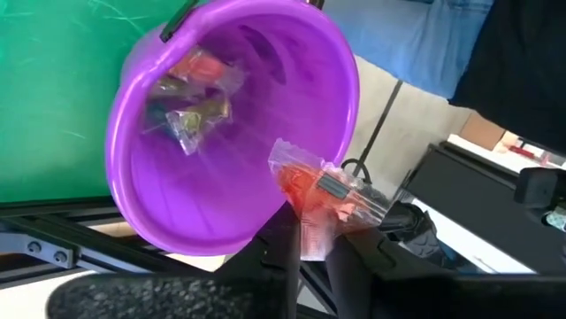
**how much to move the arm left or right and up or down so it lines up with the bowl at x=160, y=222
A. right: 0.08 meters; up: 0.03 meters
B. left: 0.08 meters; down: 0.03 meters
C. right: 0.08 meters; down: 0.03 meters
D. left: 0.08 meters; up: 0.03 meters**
B.

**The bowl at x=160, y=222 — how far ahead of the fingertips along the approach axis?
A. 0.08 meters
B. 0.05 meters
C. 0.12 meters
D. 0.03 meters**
B.

